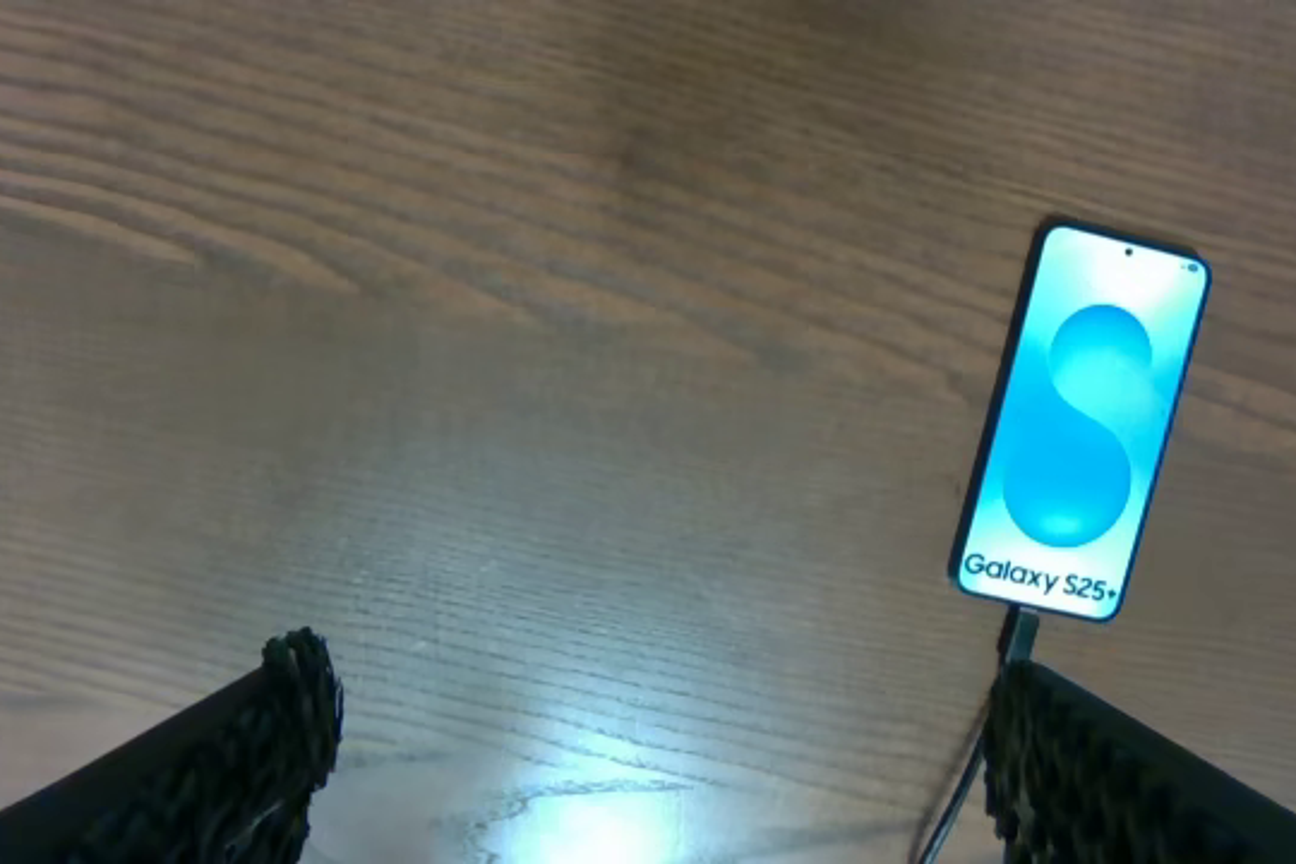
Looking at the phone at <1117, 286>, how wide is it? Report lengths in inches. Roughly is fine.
3 in
